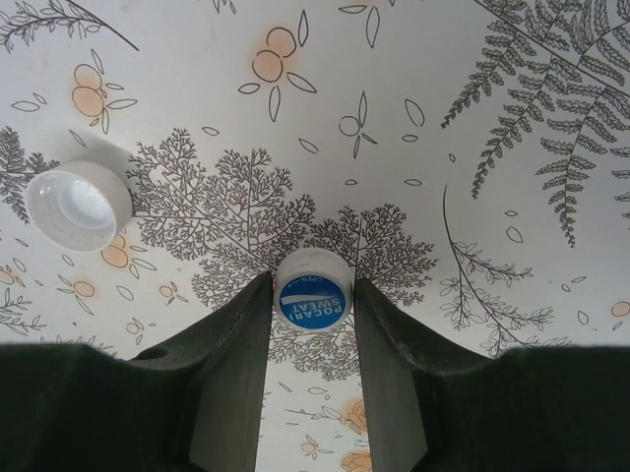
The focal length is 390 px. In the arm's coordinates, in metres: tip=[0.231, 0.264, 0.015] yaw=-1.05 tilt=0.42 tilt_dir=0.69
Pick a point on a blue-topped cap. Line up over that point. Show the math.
Blue-topped cap: at (314, 287)
Spot straight below the gripper: (312, 284)
Error right in the picture: about 0.002 m
Error up in the picture: about 0.007 m
Picture right, in the arm's axes = (cos(yaw), sin(yaw)) = (cos(-1.05), sin(-1.05)) = (0.498, -0.867)
Picture up, in the arm's axes = (-sin(yaw), cos(yaw)) = (0.867, 0.498)
Move = error right * picture right + error up * picture up = 0.002 * (0.498, -0.867) + 0.007 * (0.867, 0.498) = (0.007, 0.002) m
New position = tip + move = (0.231, 0.264) + (0.007, 0.002) = (0.238, 0.266) m
Length of the move = sqrt(0.007^2 + 0.002^2) = 0.007 m
Already lined up (within 0.02 m)? 0.007 < 0.02, so yes
